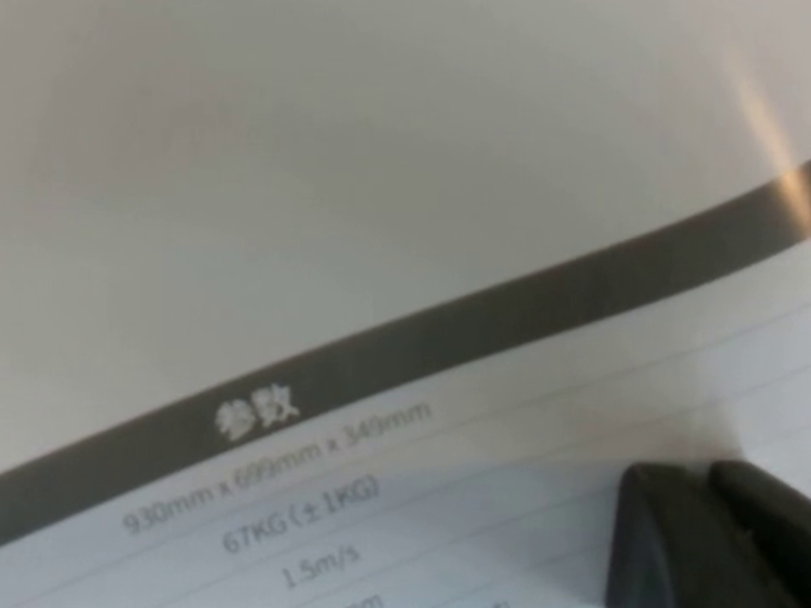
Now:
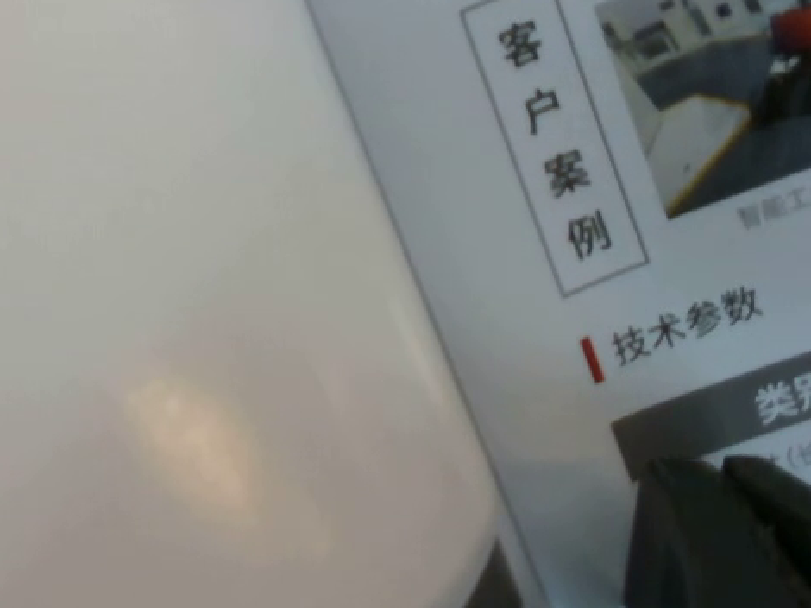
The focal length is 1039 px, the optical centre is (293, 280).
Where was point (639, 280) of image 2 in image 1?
out of view
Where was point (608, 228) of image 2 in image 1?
out of view
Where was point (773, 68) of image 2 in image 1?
out of view
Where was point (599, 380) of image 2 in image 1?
out of view
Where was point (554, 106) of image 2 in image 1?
out of view
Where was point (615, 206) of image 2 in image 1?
out of view
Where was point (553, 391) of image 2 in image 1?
out of view
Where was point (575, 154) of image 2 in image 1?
out of view
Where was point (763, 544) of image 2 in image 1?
on the gripper
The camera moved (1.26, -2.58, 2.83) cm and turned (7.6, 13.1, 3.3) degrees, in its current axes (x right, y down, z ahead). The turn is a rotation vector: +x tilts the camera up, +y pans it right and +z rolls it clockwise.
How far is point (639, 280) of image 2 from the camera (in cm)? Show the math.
Match in image 1: out of view, so can't triangulate
Estimated depth ≈ 12.3 cm
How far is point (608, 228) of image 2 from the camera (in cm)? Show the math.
Match in image 1: out of view, so can't triangulate
Estimated depth ≈ 12.3 cm
